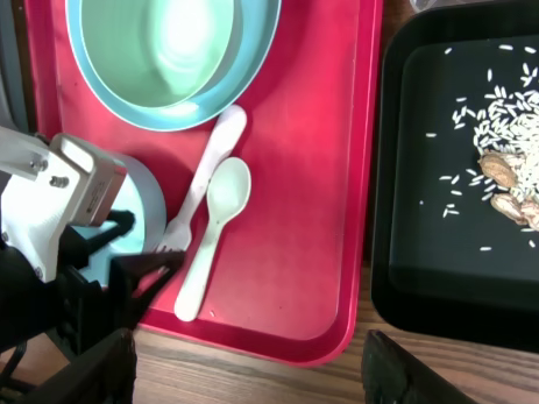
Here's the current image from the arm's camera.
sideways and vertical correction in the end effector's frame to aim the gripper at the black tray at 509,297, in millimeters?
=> Aligning the claw with the black tray at 509,297 in the gripper's frame takes 169 mm right and 82 mm down.
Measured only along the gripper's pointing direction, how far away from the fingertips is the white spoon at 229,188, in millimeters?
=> Along the tool axis, the white spoon at 229,188 sits beyond the tool tip by 202 mm.
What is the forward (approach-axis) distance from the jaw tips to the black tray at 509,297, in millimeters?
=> The approach-axis offset between the TCP and the black tray at 509,297 is 127 mm.
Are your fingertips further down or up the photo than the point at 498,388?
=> The fingertips are further up in the photo.
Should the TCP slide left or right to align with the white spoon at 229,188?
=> With the gripper as reference, the white spoon at 229,188 sits to the left.
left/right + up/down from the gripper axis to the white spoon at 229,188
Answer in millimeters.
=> The in-plane displacement from the gripper axis to the white spoon at 229,188 amounts to 15 mm left and 36 mm down.
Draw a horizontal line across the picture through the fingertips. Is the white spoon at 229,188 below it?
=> No.
